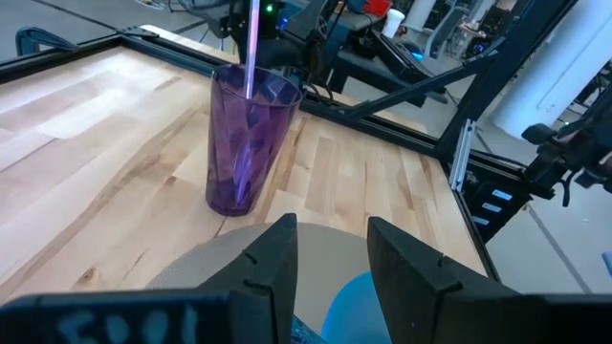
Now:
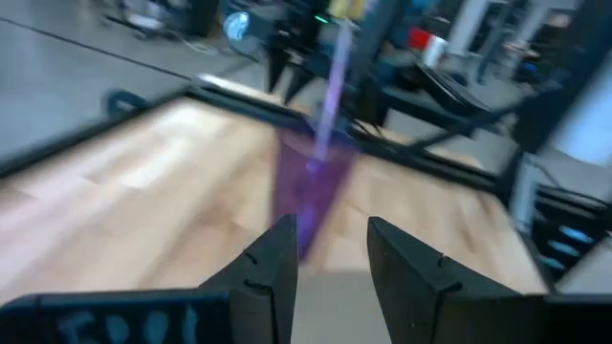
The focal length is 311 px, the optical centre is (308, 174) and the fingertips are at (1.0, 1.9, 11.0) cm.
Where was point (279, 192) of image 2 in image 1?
[216, 146]
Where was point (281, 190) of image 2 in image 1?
[218, 144]
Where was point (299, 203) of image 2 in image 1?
[238, 158]
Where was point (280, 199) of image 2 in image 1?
[217, 153]
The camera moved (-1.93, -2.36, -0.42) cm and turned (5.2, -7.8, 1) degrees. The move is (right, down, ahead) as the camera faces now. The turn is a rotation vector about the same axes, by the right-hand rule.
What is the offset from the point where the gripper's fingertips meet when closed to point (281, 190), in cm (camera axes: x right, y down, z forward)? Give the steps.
In image 1: (218, 144)
Lens distortion: small
Without the rotation = (218, 144) rotated by (-5.2, 7.8, -1) degrees = (262, 174)
Parallax in x = 262 − 281 = -19 px
Pixels from centre = 262 − 308 = -46 px
Depth = (focal length × move right − pixels from centre × move ahead) / parallax = (311 × (-1.93) − (-46) × (-0.42)) / (-19) = (-600.23 − 19.32) / (-19) = -619.55 / (-19) = 32.6 cm
Right of the camera = (x − centre x) × depth / focal length = (281 − 308) × 32.6 / 311 = -2.8 cm
Down from the camera = (y − centre y) × depth / focal length = (190 − 174) × 32.6 / 311 = 1.7 cm
From the fingertips = (right, down, depth) − fingertips = (-2.8, 1.7, 32.6) − (1.0, 1.9, 11.0) = (-3.8, -0.2, 21.6) cm
Between the fingers? no
